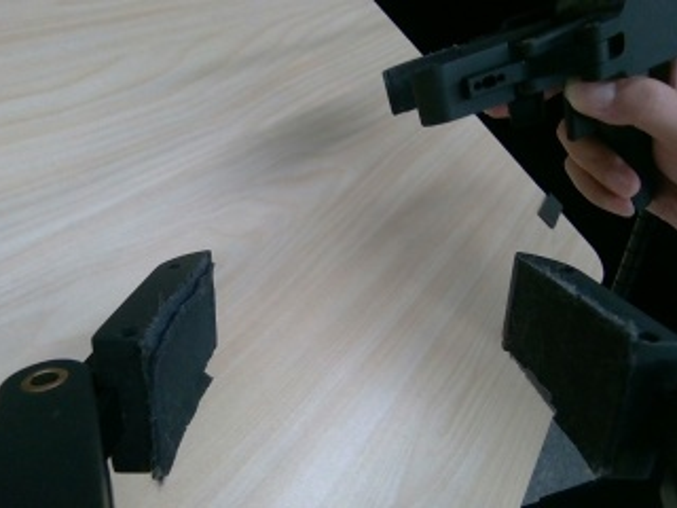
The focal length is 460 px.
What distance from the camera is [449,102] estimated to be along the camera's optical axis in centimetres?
19.2

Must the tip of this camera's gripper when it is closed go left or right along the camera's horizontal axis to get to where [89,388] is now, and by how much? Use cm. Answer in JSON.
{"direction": "left", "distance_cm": 4.0}

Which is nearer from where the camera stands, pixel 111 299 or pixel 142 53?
pixel 111 299

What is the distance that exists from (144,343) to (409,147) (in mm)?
352

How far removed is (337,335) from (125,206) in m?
0.138

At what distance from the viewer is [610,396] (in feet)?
0.239

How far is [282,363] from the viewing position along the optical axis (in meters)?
0.246

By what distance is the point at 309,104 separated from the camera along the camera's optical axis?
0.351 meters

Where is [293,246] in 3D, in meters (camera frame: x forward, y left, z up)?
(0.284, 0.028, 0.005)

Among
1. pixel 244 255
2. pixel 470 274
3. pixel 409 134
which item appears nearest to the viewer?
pixel 244 255

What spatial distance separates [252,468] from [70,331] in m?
0.105

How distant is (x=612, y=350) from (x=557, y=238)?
41.2 centimetres

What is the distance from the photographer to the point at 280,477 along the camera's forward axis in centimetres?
21.9

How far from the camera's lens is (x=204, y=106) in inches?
11.69

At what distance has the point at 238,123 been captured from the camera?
30.6 cm

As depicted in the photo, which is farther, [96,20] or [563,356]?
[96,20]

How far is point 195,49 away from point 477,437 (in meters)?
0.319

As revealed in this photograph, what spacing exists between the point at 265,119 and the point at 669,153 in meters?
0.234

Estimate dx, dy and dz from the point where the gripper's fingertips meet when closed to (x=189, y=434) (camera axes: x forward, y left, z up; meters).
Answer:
(0.093, 0.074, -0.075)

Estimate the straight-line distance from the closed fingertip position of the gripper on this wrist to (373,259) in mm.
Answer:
200

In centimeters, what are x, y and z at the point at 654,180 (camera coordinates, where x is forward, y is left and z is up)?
(23.7, -16.0, 3.7)

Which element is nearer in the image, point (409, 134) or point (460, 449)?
point (460, 449)

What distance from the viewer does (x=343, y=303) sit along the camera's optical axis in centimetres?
28.5

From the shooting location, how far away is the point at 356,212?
0.325 m

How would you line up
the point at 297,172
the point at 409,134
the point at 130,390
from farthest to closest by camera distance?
the point at 409,134 → the point at 297,172 → the point at 130,390

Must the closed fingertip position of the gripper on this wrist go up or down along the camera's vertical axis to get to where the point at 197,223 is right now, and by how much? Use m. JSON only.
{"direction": "up", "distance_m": 0.025}

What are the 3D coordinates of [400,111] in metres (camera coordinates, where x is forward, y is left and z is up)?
(0.245, -0.033, 0.076)
